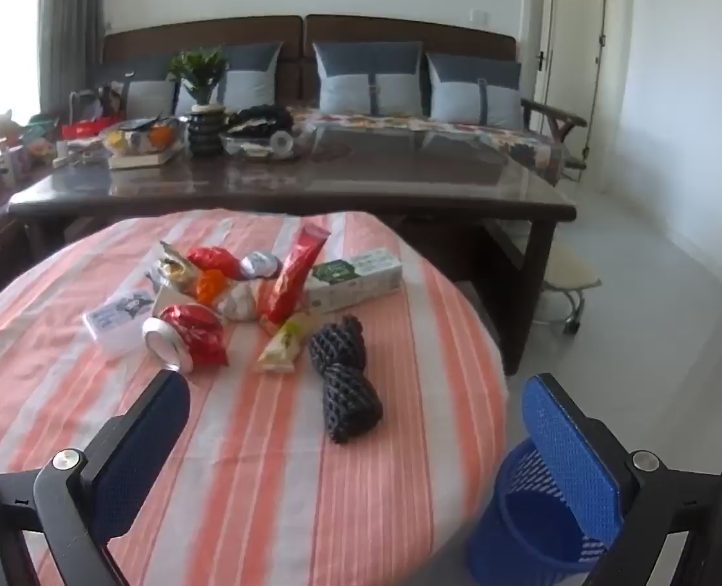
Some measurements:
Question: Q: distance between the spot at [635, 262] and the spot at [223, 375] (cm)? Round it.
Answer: 200

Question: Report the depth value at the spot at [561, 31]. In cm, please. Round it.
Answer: 253

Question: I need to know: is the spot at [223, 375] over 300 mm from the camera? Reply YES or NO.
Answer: YES.

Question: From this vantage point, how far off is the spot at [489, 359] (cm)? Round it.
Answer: 39

